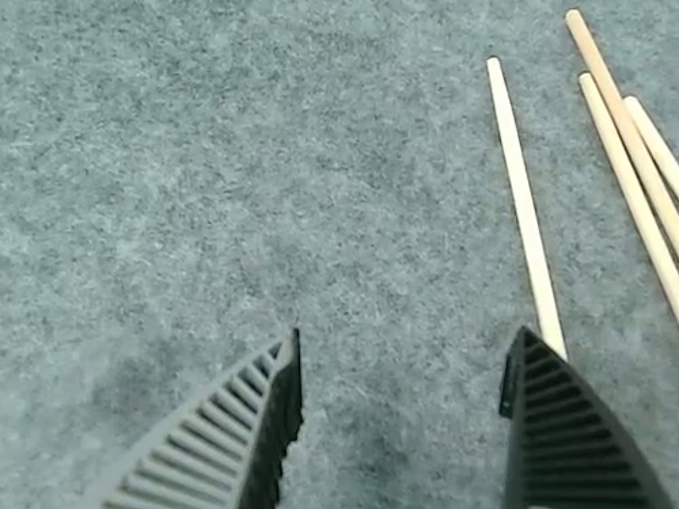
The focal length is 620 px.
[request] Is it the surface at (x=545, y=129) or the surface at (x=181, y=295) that's farther from the camera?
[reply] Farther: the surface at (x=545, y=129)
[request] For my depth test, please say which of the surface at (x=672, y=63) and the surface at (x=117, y=68) is the farther object.
[reply] The more distant is the surface at (x=672, y=63).
[request] the surface at (x=197, y=432) vs the surface at (x=553, y=335), which is further away
[reply] The surface at (x=553, y=335) is further.
[request] For the log: distance between the surface at (x=181, y=295) and the surface at (x=672, y=63)?
[reply] They're about 192 mm apart.
